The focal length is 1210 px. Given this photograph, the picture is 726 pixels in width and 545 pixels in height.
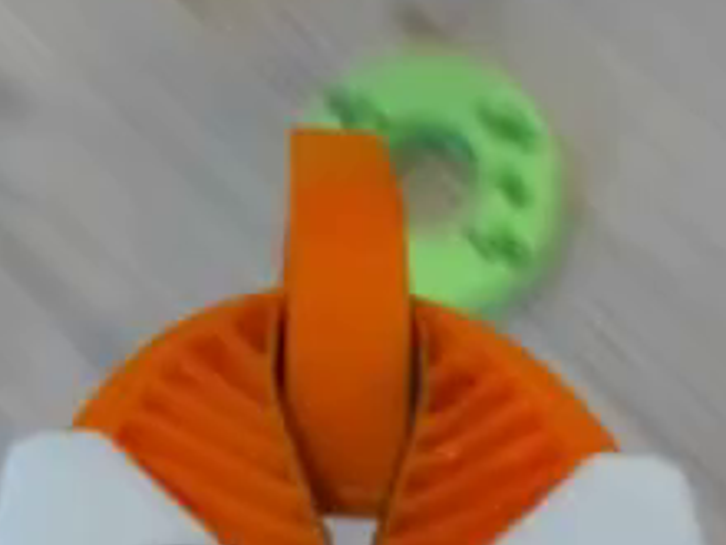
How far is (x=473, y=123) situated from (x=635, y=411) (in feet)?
0.35

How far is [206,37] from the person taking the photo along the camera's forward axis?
1.440 ft

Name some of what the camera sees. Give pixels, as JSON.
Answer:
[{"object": "orange wedge", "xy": [344, 232]}]

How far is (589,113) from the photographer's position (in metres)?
0.42

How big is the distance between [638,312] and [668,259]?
21 mm

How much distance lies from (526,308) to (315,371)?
262 millimetres

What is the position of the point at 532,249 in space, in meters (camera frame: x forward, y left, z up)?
(0.391, -0.054, 0.007)

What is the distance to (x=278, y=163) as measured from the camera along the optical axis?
1.401ft

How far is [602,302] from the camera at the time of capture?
15.95 inches

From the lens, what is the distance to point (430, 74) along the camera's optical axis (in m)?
0.41

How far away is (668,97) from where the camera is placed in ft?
1.37

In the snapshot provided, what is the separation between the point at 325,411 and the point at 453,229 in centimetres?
24.9

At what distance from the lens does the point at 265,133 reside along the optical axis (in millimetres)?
430

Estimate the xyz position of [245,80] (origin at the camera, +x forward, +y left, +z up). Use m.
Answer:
(0.434, 0.042, 0.069)

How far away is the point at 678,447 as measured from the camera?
0.39m
